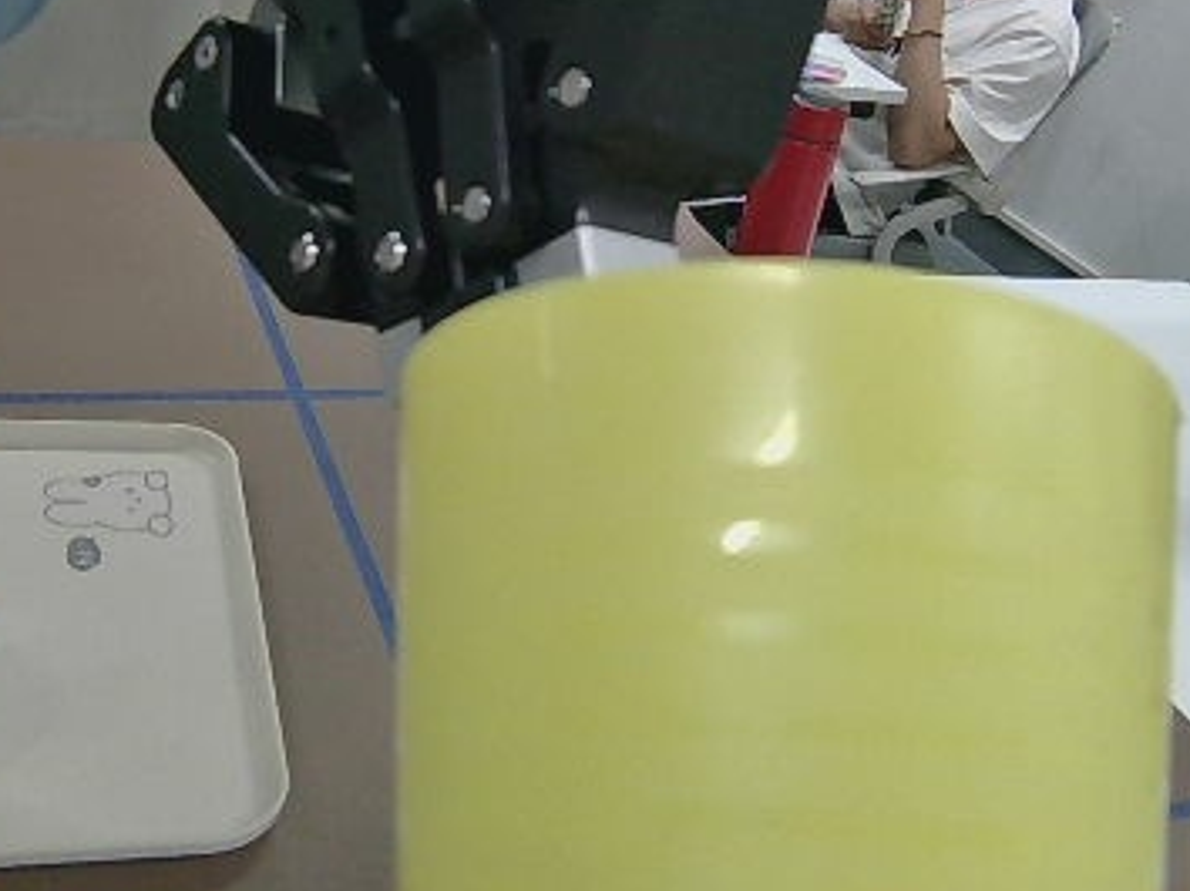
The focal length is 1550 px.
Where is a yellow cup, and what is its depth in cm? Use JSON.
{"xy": [788, 553], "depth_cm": 13.3}
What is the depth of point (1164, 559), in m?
0.15
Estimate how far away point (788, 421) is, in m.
0.13
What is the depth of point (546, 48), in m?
0.19
